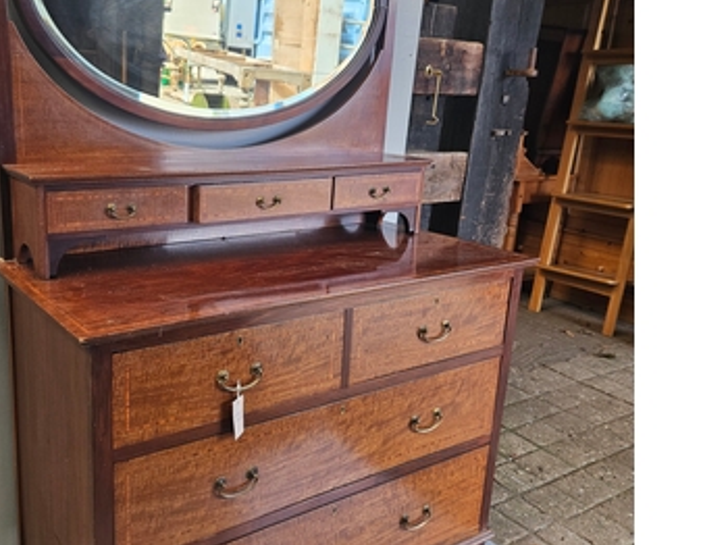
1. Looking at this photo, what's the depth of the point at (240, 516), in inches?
About 66.2 inches
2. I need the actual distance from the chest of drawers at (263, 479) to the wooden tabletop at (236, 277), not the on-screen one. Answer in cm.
About 37.1 centimeters
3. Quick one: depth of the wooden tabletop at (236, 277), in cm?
About 170.2 centimeters
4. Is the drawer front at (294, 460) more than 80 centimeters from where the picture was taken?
Yes
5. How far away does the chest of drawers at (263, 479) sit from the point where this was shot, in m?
About 1.688 meters
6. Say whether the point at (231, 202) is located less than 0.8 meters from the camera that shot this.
No
